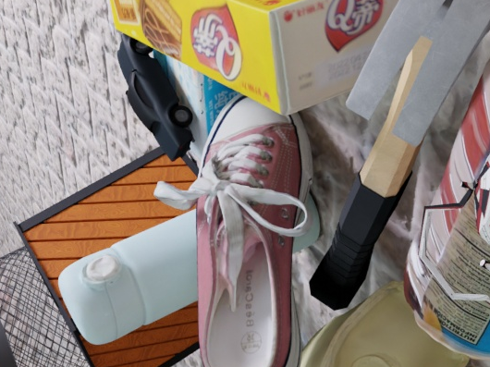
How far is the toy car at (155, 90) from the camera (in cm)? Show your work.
Edges: (121, 42), (188, 150)
Physical size across the view ≈ 10.4 cm
Apparent size = √((188 - 121)² + (150 - 42)²) = 127 px
Focal length ≈ 850 px
Distance = focal length · physical size / apparent size = 850 · 10.4 / 127 = 69.6 cm
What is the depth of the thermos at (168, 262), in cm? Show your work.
Edges: (67, 311), (312, 198)
Physical size across the view ≈ 21.0 cm
Apparent size = √((312 - 67)² + (311 - 198)²) = 270 px
Distance = focal length · physical size / apparent size = 850 · 21.0 / 270 = 66.1 cm
